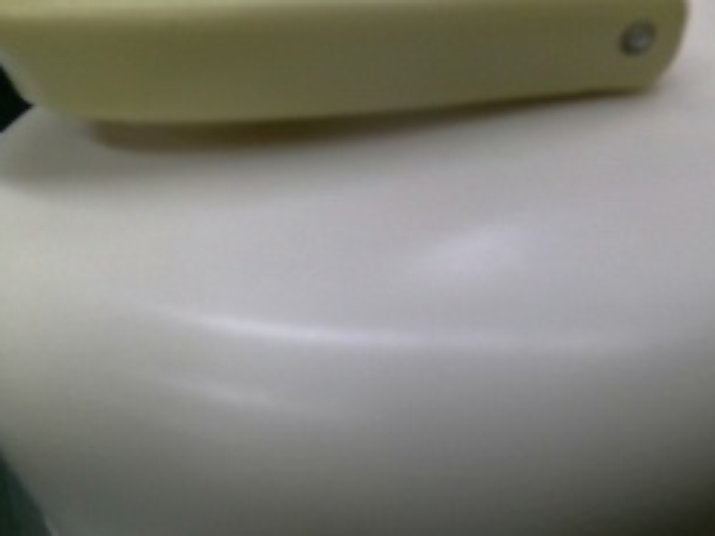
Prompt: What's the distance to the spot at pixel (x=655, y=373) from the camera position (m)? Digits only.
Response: 0.049

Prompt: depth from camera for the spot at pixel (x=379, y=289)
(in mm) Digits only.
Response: 55

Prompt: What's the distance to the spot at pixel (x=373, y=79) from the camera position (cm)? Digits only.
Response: 6.9

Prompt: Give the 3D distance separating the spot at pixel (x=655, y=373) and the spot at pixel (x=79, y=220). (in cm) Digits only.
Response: 5.7

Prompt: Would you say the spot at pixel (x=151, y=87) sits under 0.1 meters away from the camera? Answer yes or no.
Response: Yes

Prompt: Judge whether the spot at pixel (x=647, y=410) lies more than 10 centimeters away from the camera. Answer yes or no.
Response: No

